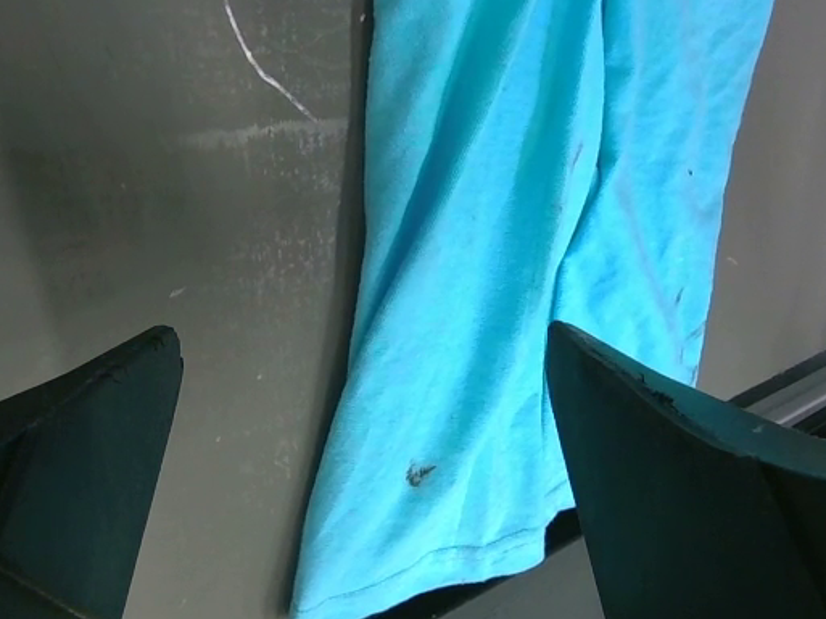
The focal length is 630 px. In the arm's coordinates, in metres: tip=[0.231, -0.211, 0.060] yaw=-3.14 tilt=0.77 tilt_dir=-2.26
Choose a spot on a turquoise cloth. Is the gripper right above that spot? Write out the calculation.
Turquoise cloth: at (570, 20)
Spot straight below the gripper: (280, 283)
Gap right in the image ≈ 0.088 m
Gap up in the image ≈ 0.074 m
Image right, in the arm's axes = (cos(yaw), sin(yaw)) = (cos(-3.14), sin(-3.14)) = (-1.000, -0.002)
Image up, in the arm's axes = (-sin(yaw), cos(yaw)) = (0.002, -1.000)
Move = gap right * image right + gap up * image up = 0.088 * (-1.000, -0.002) + 0.074 * (0.002, -1.000) = (-0.088, -0.074) m
New position = tip + move = (0.231, -0.211) + (-0.088, -0.074) = (0.143, -0.285) m
Distance to move = sqrt((-0.088)^2 + (-0.074)^2) = 0.115 m
Lined up (within 0.02 m)? 0.115 >= 0.02, so no
